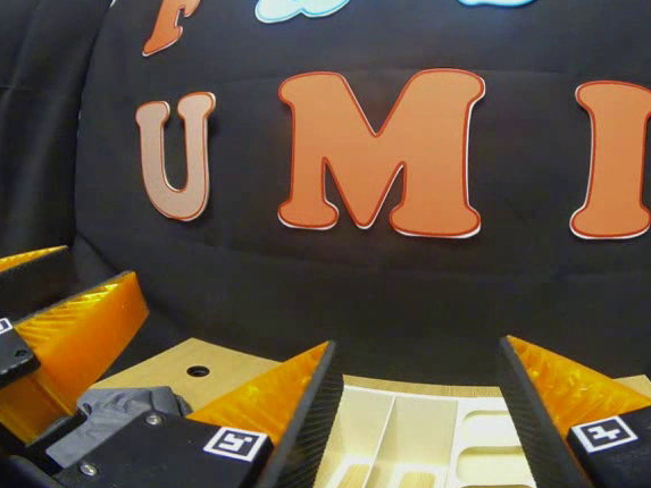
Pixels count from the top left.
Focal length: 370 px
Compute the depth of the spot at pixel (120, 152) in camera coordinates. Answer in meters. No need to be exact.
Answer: 0.85 m
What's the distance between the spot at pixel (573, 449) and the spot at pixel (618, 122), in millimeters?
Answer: 572 mm
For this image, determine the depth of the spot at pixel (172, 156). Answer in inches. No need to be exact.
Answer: 30 in
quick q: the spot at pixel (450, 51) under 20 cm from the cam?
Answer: no
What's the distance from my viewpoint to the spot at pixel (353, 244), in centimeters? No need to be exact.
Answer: 63 cm
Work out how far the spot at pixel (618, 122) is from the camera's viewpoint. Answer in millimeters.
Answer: 393 mm
